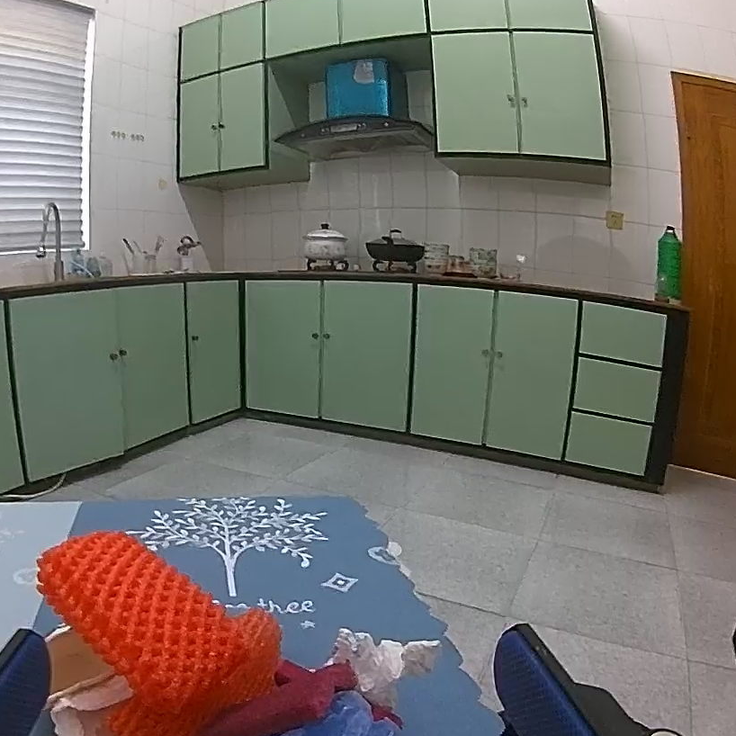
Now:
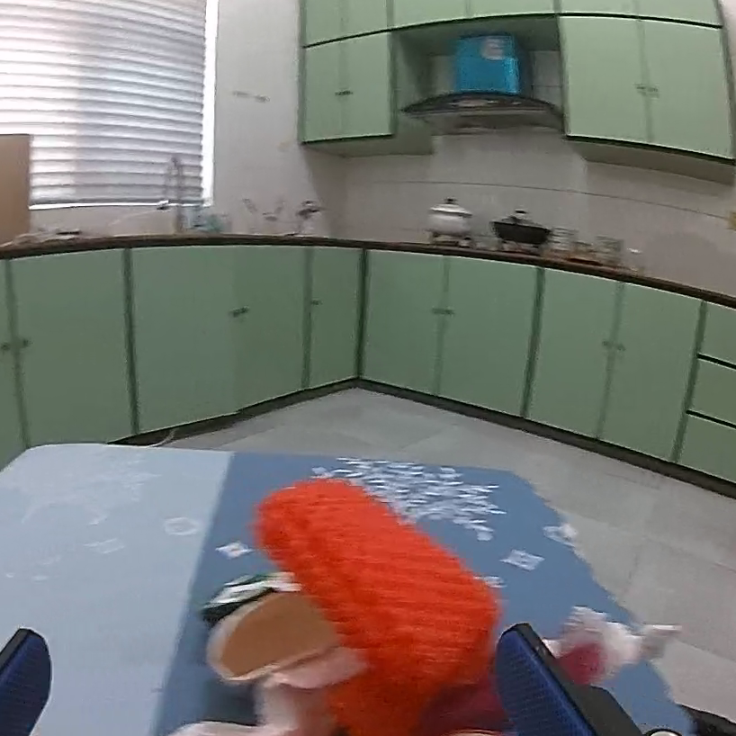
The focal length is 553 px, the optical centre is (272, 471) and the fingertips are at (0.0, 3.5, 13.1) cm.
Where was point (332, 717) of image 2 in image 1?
[114, 734]
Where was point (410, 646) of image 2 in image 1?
[152, 672]
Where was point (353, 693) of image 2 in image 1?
[125, 713]
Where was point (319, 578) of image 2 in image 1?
[79, 618]
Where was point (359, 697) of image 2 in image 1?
[130, 717]
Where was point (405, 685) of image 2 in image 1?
[159, 705]
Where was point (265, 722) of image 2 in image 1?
out of view
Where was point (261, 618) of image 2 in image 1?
[66, 653]
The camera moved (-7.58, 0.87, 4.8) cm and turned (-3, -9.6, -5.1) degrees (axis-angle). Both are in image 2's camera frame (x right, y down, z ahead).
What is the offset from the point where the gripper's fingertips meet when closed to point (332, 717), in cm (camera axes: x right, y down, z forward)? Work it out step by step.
Match in image 1: (114, 734)
Lens distortion: too large to triangulate
Depth ≈ 22.3 cm
Right of the camera ≈ 2.6 cm
Down from the camera ≈ 10.7 cm
From the fingertips = (right, down, depth) − fingertips = (2.6, 10.7, 22.3) − (0.0, 3.5, 13.1) = (2.6, 7.2, 9.2) cm
Between the fingers? no
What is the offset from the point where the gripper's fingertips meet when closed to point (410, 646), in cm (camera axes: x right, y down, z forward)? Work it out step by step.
Match in image 1: (152, 672)
Lens distortion: too large to triangulate
Depth ≈ 20.5 cm
Right of the camera ≈ 5.4 cm
Down from the camera ≈ 6.9 cm
From the fingertips = (right, down, depth) − fingertips = (5.4, 6.9, 20.5) − (0.0, 3.5, 13.1) = (5.4, 3.4, 7.4) cm
Between the fingers? no
